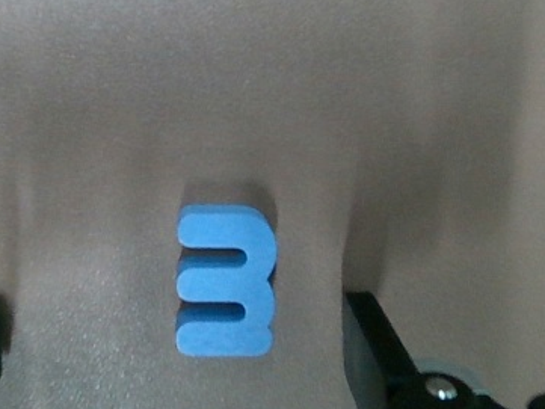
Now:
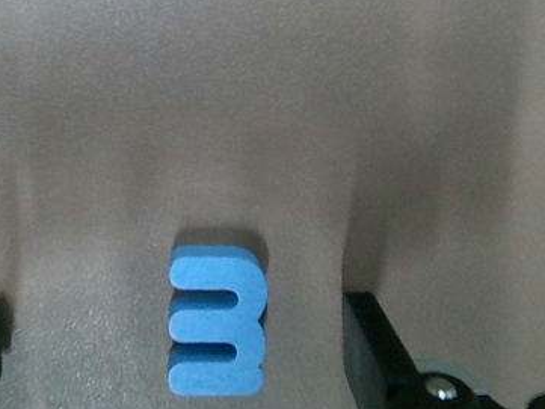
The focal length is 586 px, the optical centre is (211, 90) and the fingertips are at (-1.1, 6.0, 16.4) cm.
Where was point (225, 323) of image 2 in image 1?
[234, 282]
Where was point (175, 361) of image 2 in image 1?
[183, 321]
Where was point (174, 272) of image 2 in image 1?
[182, 230]
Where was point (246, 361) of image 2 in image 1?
[255, 321]
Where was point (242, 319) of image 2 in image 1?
[251, 278]
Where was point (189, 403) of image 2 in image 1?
[197, 365]
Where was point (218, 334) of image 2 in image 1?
[226, 293]
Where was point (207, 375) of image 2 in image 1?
[215, 334]
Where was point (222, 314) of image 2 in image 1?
[231, 273]
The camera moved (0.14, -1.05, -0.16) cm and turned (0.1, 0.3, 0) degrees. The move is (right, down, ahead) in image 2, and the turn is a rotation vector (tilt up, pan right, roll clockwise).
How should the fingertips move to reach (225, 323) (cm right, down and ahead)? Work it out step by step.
Same point in image 1: (234, 282)
Lens distortion: small
Corrected for the turn = (234, 282) rotated by (-0.1, -0.3, 0) degrees = (231, 283)
Parallax in y = 283 - 323 = -40 px
Pixels from centre = 283 - 90 = 193 px
Depth = (focal length * move down - pixels from centre * move ahead) / parallax = (586 * (-1.05) - 193 * (-0.16)) / (-40) = (-615.3 - (-30.88)) / (-40) = -584.42 / (-40) = 14.6 cm
Right of the camera = (x - centre x) * depth / focal length = (225 - 211) * 14.6 / 586 = 0.3 cm
Down from the camera = (y - centre y) * depth / focal length = (323 - 90) * 14.6 / 586 = 5.8 cm
Offset = (right, down, depth) - fingertips = (0.3, 5.8, 14.6) - (-1.1, 6.0, 16.4) = (1.4, -0.2, -1.8) cm
Between the fingers? yes
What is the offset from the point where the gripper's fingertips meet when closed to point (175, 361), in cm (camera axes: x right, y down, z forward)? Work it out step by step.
Same point in image 1: (183, 321)
Lens distortion: small
Corrected for the turn = (183, 321) rotated by (-0.1, -0.3, 0) degrees = (180, 322)
Parallax in y = 322 - 361 = -39 px
Pixels from centre = 322 - 90 = 232 px
Depth = (focal length * move down - pixels from centre * move ahead) / parallax = (586 * (-1.05) - 232 * (-0.16)) / (-39) = (-615.3 - (-37.12)) / (-39) = -578.18 / (-39) = 14.8 cm
Right of the camera = (x - centre x) * depth / focal length = (175 - 211) * 14.8 / 586 = -0.9 cm
Down from the camera = (y - centre y) * depth / focal length = (361 - 90) * 14.8 / 586 = 6.8 cm
Offset = (right, down, depth) - fingertips = (-0.9, 6.8, 14.8) - (-1.1, 6.0, 16.4) = (0.2, 0.8, -1.6) cm
Between the fingers? yes
